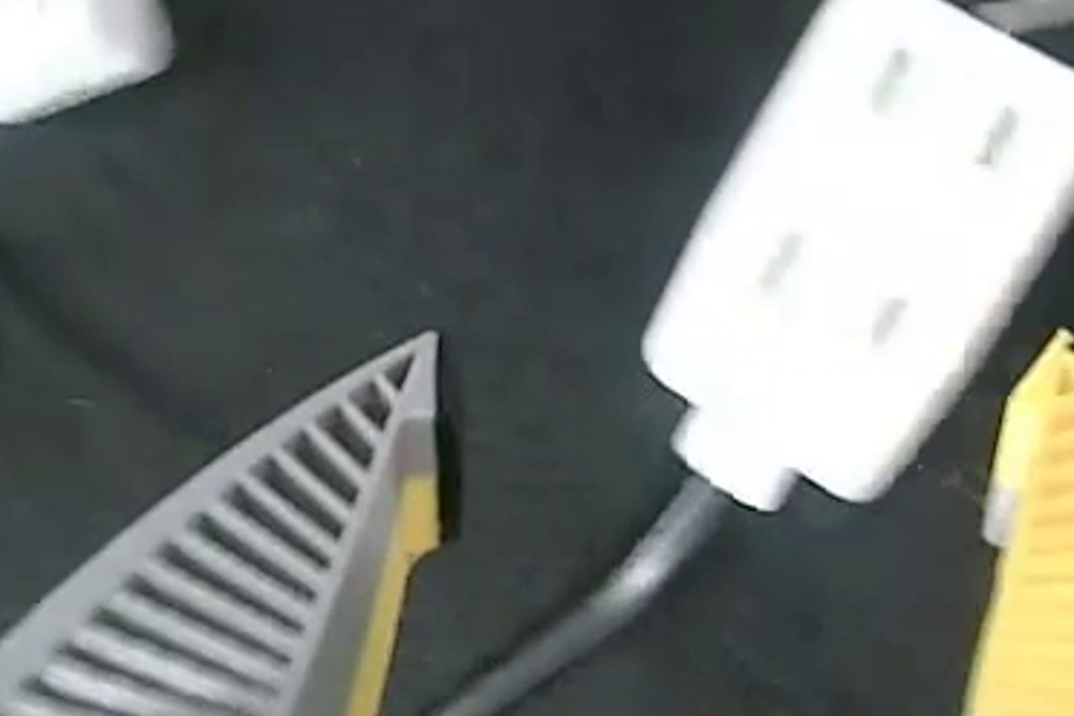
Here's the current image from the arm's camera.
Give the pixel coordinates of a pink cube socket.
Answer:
This photo doesn't show any pink cube socket.
